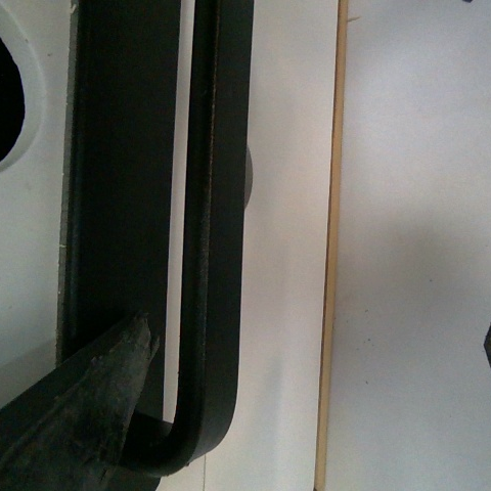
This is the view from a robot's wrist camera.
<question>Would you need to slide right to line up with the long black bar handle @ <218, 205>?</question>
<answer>Nope</answer>
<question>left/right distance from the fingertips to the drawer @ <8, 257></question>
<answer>Roughly 6.2cm to the left for the drawer @ <8, 257>.</answer>
